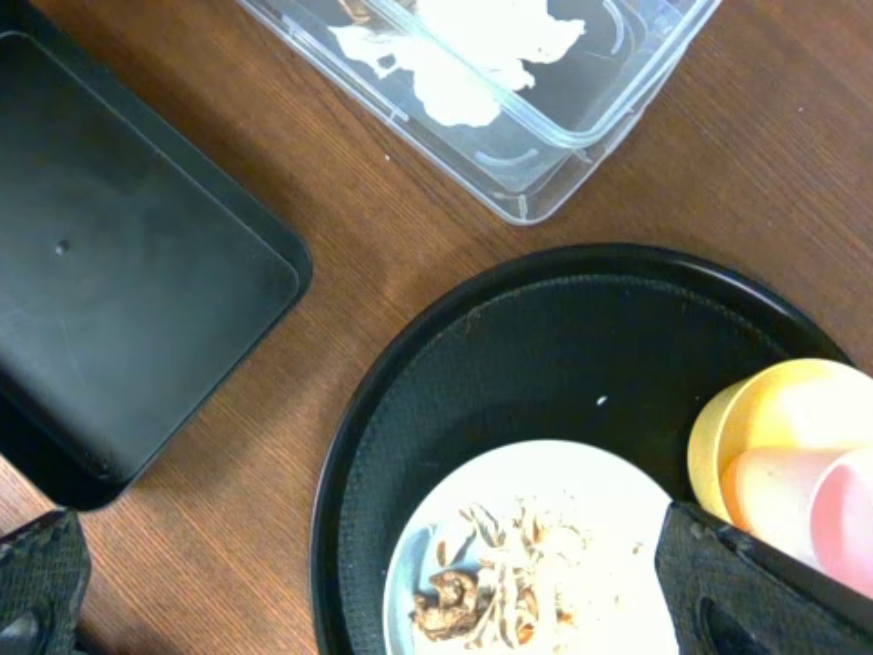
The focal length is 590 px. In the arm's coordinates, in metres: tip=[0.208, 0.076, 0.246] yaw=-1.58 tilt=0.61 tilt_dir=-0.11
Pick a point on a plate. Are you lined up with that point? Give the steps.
Plate: at (535, 470)
Going straight down, the gripper lands at: (344, 451)
Offset right in the picture ≈ 0.111 m
Offset up in the picture ≈ -0.010 m
Picture right, in the arm's axes = (cos(yaw), sin(yaw)) = (cos(-1.58), sin(-1.58)) = (-0.009, -1.000)
Picture up, in the arm's axes = (-sin(yaw), cos(yaw)) = (1.000, -0.009)
Move = offset right · picture right + offset up · picture up = 0.111 · (-0.009, -1.000) + (-0.010) · (1.000, -0.009) = (-0.011, -0.111) m
Goal = tip + move = (0.208, 0.076) + (-0.011, -0.111) = (0.197, -0.035) m
Distance to move = √((-0.011)² + (-0.111)²) = 0.112 m
Lined up (within 0.02 m)? 0.112 ≥ 0.02, so no
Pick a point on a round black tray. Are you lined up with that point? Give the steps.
Round black tray: at (584, 344)
Going straight down, the gripper lands at: (344, 451)
Offset right in the picture ≈ 0.146 m
Offset up in the picture ≈ 0.064 m
Picture right, in the arm's axes = (cos(yaw), sin(yaw)) = (cos(-1.58), sin(-1.58)) = (-0.009, -1.000)
Picture up, in the arm's axes = (-sin(yaw), cos(yaw)) = (1.000, -0.009)
Move = offset right · picture right + offset up · picture up = 0.146 · (-0.009, -1.000) + 0.064 · (1.000, -0.009) = (0.063, -0.147) m
Goal = tip + move = (0.208, 0.076) + (0.063, -0.147) = (0.271, -0.071) m
Distance to move = √(0.063² + (-0.147)²) = 0.160 m
Lined up (within 0.02 m)? 0.160 ≥ 0.02, so no
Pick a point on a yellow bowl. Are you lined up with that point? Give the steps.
Yellow bowl: at (810, 403)
Going straight down, the gripper lands at: (344, 451)
Offset right in the picture ≈ 0.267 m
Offset up in the picture ≈ 0.029 m
Picture right, in the arm's axes = (cos(yaw), sin(yaw)) = (cos(-1.58), sin(-1.58)) = (-0.009, -1.000)
Picture up, in the arm's axes = (-sin(yaw), cos(yaw)) = (1.000, -0.009)
Move = offset right · picture right + offset up · picture up = 0.267 · (-0.009, -1.000) + 0.029 · (1.000, -0.009) = (0.027, -0.267) m
Goal = tip + move = (0.208, 0.076) + (0.027, -0.267) = (0.235, -0.191) m
Distance to move = √(0.027² + (-0.267)²) = 0.268 m
Lined up (within 0.02 m)? 0.268 ≥ 0.02, so no
